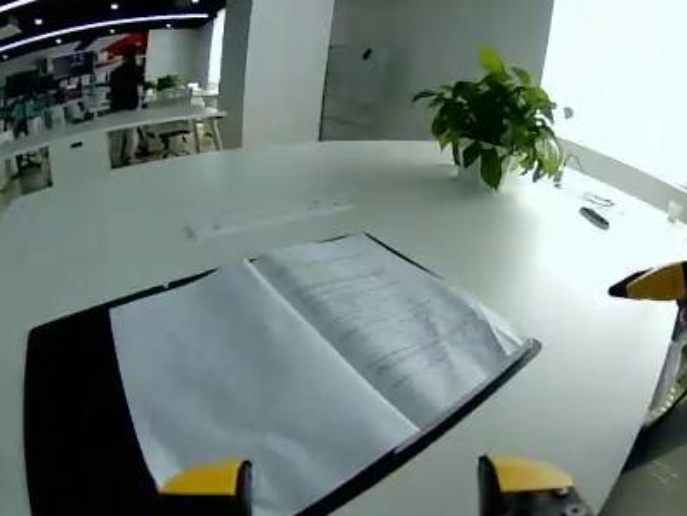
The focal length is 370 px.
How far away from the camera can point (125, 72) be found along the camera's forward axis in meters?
3.373

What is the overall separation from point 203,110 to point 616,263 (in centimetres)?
274.3

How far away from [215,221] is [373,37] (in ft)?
11.142

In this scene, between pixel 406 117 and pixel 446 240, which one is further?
pixel 406 117

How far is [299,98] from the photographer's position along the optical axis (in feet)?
9.449

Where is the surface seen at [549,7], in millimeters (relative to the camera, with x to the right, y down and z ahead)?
(1400, -1838, 1840)

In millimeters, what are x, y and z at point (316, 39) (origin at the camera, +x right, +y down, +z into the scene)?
(-249, -1848, 2681)

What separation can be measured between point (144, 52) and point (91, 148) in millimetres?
4928

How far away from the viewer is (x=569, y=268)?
0.542 m

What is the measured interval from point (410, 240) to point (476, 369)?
29.2 centimetres

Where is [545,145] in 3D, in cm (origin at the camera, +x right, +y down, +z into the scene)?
(52.4, -31.1, 82.7)

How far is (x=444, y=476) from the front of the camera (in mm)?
217

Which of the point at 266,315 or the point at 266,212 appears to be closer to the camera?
the point at 266,315

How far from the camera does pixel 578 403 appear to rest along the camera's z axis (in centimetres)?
27.7

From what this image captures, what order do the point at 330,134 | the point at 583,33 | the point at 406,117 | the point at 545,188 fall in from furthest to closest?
the point at 330,134 > the point at 406,117 > the point at 583,33 > the point at 545,188

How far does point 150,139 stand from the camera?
374.9 centimetres

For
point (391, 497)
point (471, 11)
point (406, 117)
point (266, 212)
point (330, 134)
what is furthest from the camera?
point (330, 134)

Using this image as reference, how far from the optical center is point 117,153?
3.614 metres

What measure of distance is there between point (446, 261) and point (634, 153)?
84.78 inches

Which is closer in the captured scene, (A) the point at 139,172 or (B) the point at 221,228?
(B) the point at 221,228

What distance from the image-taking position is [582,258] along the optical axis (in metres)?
0.592

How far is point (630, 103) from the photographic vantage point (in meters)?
1.625

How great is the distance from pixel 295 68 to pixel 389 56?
0.952 metres
